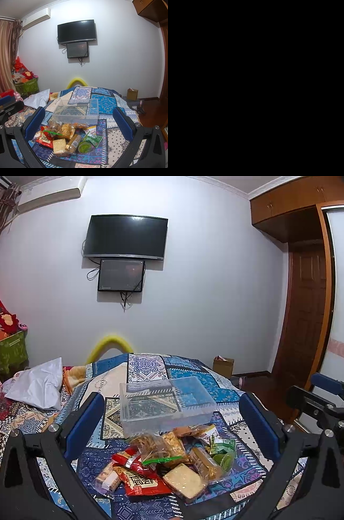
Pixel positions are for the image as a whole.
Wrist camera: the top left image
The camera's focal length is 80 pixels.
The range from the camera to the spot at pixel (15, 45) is 1.38 meters.
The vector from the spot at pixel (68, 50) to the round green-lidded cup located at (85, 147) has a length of 1.45 meters.
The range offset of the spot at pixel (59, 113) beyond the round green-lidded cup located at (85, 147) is 0.25 meters.
